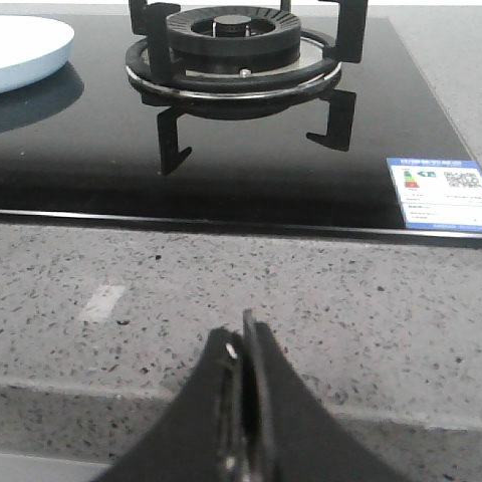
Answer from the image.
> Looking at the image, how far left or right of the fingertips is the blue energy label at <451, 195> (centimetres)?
Something like 10.0 centimetres to the right.
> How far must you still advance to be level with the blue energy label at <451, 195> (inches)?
5.1 inches in the pointing direction.
